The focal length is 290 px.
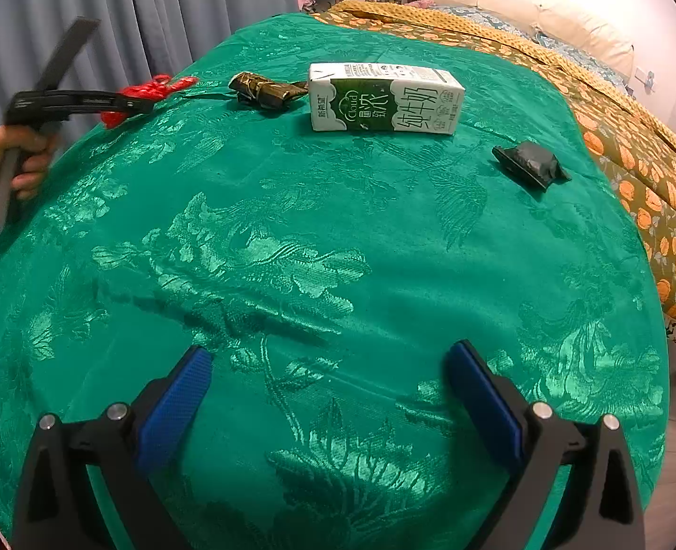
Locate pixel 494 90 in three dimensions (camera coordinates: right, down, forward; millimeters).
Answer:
(217, -251, 298)

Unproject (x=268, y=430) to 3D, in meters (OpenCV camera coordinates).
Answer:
(-0.024, 0.055, 0.091)

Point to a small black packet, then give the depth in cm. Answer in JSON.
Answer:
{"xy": [529, 164], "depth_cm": 17.1}

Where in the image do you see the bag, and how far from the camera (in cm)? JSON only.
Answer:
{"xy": [153, 93], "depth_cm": 23.9}

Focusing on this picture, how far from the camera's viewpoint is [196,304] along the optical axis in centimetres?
11.9

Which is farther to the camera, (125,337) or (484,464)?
(125,337)

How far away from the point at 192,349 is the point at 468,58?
595mm

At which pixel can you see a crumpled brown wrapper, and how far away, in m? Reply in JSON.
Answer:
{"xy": [263, 91], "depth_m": 0.219}

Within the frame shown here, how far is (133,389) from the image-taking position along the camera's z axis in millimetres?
95

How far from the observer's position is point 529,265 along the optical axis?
5.30 inches

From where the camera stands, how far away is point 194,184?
17.2 cm

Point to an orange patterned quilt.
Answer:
(635, 147)

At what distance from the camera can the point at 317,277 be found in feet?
0.425

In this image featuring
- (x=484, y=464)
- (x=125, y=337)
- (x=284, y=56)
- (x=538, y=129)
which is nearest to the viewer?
(x=484, y=464)

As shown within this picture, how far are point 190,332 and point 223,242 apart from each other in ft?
0.169

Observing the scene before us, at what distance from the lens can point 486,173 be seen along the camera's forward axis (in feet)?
0.602

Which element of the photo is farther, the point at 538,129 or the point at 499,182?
the point at 538,129

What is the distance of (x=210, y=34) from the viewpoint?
1.010m

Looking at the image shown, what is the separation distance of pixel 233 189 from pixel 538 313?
0.604ft

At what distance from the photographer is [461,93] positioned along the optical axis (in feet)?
0.581

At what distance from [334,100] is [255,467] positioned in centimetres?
22.0
